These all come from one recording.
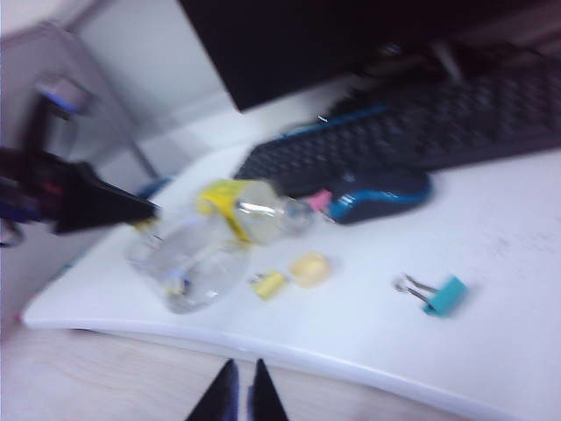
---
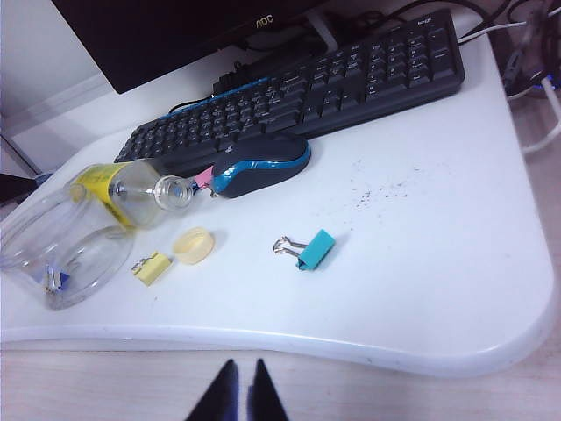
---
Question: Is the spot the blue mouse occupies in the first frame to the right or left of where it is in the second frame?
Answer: Right.

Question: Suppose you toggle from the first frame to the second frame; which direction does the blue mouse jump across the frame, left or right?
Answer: Left.

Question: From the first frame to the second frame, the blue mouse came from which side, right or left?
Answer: Right.

